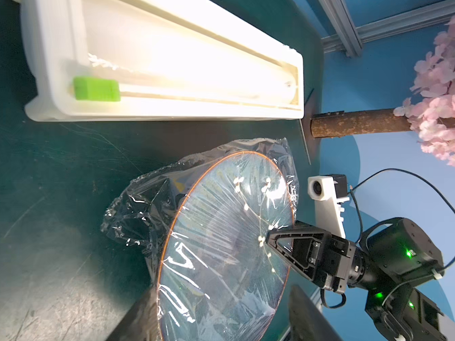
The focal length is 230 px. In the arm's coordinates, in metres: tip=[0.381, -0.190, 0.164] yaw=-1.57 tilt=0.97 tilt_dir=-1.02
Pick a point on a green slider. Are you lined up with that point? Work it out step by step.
Green slider: at (95, 89)
Going straight down, the gripper lands at: (83, 214)
Offset right in the picture ≈ -0.022 m (measured parallel to the ground, though from here the point appears right of the landing spot)
Offset up in the picture ≈ 0.081 m
Picture right, in the arm's axes = (cos(yaw), sin(yaw)) = (cos(-1.57), sin(-1.57)) = (0.001, -1.000)
Picture up, in the arm's axes = (-sin(yaw), cos(yaw)) = (1.000, 0.001)
Move = offset right × picture right + offset up × picture up = -0.022 × (0.001, -1.000) + 0.081 × (1.000, 0.001) = (0.081, 0.022) m
Goal = tip + move = (0.381, -0.190) + (0.081, 0.022) = (0.462, -0.168) m
Distance to move = √(0.081² + 0.022²) = 0.084 m
Lined up (within 0.02 m)? 0.084 ≥ 0.02, so no
